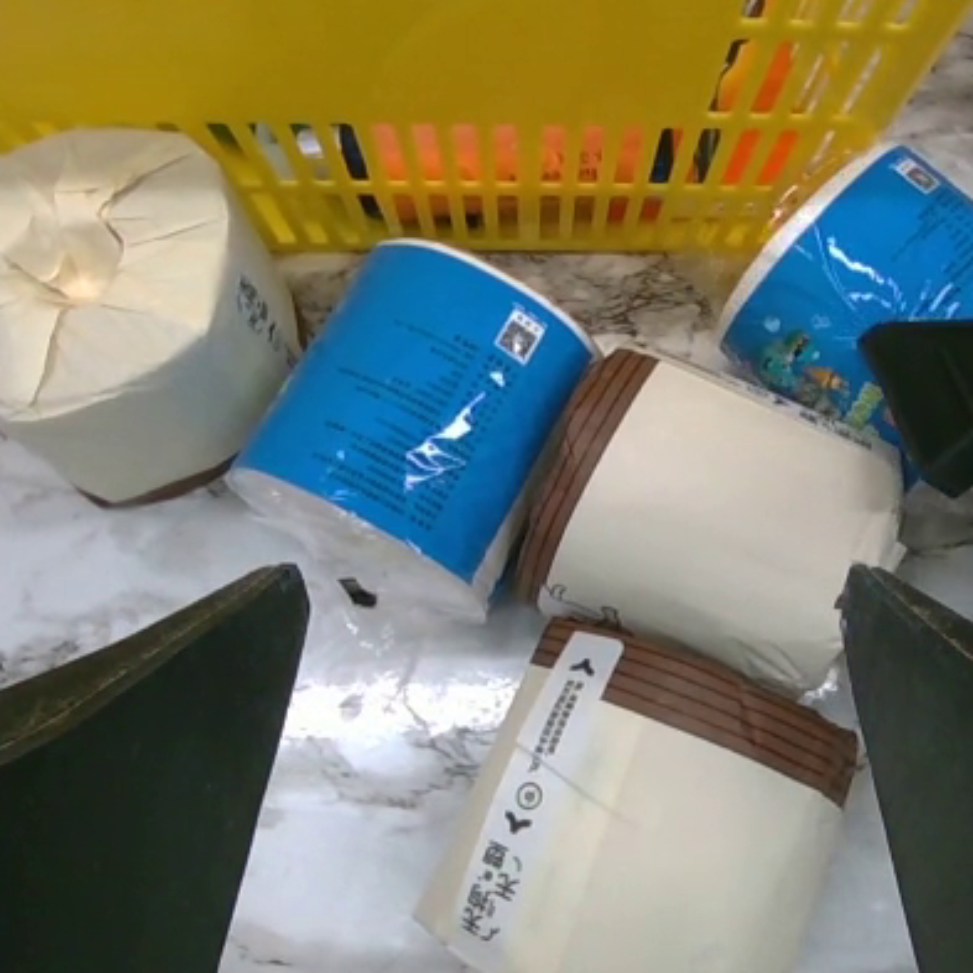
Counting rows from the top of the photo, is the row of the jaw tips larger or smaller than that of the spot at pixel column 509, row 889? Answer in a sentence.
The row number is smaller for the jaw tips.

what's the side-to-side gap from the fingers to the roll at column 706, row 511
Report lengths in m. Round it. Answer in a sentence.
The lateral shift required before the jaws line up with the roll at column 706, row 511 is 0.04m right.

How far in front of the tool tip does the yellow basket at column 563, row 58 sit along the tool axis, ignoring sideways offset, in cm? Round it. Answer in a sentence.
The approach depth from the fingertips to the yellow basket at column 563, row 58 is about 22cm.

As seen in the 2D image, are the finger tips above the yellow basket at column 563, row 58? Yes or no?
No.

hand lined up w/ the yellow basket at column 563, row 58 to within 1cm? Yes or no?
No

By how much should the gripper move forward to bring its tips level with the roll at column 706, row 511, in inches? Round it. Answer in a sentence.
The roll at column 706, row 511 lies ahead of the gripper tips, along the gripper axis, by 4in.

